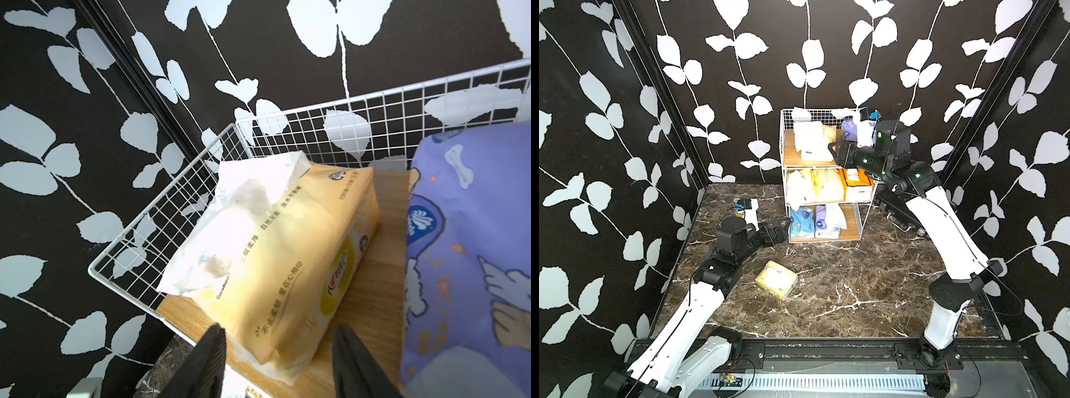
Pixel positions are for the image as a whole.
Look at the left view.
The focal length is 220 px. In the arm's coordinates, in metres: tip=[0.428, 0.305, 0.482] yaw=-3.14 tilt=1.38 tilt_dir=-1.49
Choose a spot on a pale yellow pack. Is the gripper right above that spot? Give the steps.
Pale yellow pack: at (292, 248)
Where the gripper would land: (284, 340)
Offset right in the image ≈ 0.011 m
Offset up in the image ≈ 0.036 m
Image right, in the arm's axes = (cos(yaw), sin(yaw)) = (cos(-3.14), sin(-3.14)) = (-1.000, -0.002)
Image up, in the arm's axes = (-sin(yaw), cos(yaw)) = (0.002, -1.000)
Move = offset right * image right + offset up * image up = 0.011 * (-1.000, -0.002) + 0.036 * (0.002, -1.000) = (-0.011, -0.036) m
Goal = tip + move = (0.428, 0.305) + (-0.011, -0.036) = (0.417, 0.269) m
Length of the move = sqrt((-0.011)^2 + (-0.036)^2) = 0.038 m
Lined up (within 0.02 m)? 0.038 >= 0.02, so no
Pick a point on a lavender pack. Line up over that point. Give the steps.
Lavender pack: at (499, 258)
Where the gripper would land: (284, 340)
Offset right in the image ≈ 0.092 m
Offset up in the image ≈ 0.014 m
Image right, in the arm's axes = (cos(yaw), sin(yaw)) = (cos(-3.14), sin(-3.14)) = (-1.000, -0.002)
Image up, in the arm's axes = (-sin(yaw), cos(yaw)) = (0.002, -1.000)
Move = offset right * image right + offset up * image up = 0.092 * (-1.000, -0.002) + 0.014 * (0.002, -1.000) = (-0.092, -0.014) m
Goal = tip + move = (0.428, 0.305) + (-0.092, -0.014) = (0.336, 0.291) m
Length of the move = sqrt((-0.092)^2 + (-0.014)^2) = 0.093 m
Lined up already (within 0.02 m)? 0.093 >= 0.02, so no
